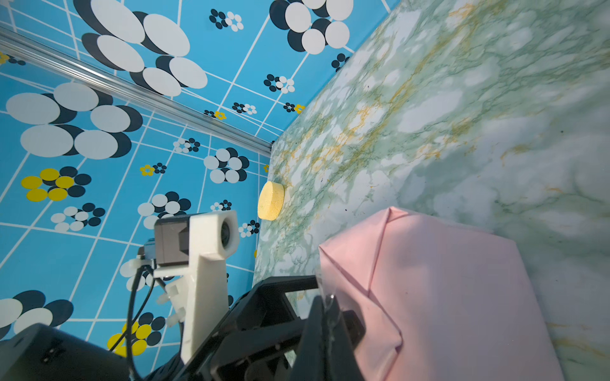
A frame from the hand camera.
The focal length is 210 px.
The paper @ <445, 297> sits 10 cm from the camera.
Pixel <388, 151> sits 32 cm from the camera.
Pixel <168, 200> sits 61 cm from the camera.
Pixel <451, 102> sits 26 cm from the camera.
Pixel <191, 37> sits 50 cm from the camera.
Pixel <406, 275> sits 11 cm from the camera.
